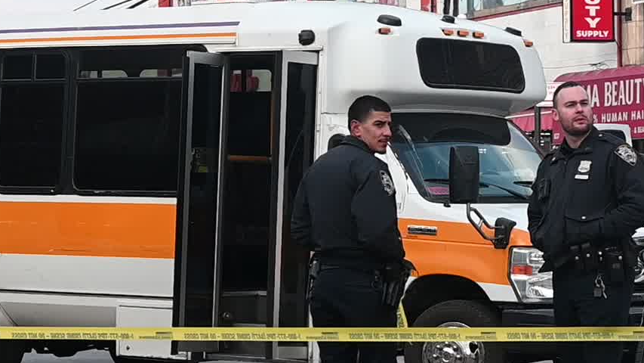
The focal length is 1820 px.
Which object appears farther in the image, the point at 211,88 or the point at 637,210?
the point at 211,88

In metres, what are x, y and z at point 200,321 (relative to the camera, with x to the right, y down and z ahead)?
(-0.93, 1.06, 13.95)

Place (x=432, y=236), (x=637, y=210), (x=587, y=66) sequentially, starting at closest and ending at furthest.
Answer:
(x=637, y=210)
(x=432, y=236)
(x=587, y=66)

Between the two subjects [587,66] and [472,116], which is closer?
[472,116]

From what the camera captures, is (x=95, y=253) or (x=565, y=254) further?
(x=95, y=253)

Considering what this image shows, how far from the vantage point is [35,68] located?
14.9 m

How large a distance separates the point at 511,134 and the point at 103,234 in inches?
129

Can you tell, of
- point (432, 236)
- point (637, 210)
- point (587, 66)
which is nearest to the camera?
point (637, 210)

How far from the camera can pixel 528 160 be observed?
545 inches

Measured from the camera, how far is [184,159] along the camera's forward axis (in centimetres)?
1401

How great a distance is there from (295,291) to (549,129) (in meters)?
15.6

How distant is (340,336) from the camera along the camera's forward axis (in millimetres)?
8811

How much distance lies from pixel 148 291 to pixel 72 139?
1459 millimetres

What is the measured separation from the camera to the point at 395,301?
8.92 m

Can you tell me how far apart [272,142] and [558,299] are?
17.1ft

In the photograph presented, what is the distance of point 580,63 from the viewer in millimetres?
33392

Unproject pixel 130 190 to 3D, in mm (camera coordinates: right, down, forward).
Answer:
(-1495, 70, 14329)

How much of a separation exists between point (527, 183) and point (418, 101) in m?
1.09

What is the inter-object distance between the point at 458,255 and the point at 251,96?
82.3 inches

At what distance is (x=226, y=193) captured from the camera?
45.8 feet

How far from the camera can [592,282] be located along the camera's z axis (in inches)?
345

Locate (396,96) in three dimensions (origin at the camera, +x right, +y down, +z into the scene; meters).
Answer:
(0.57, -0.64, 13.82)

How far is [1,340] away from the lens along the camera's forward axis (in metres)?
15.1
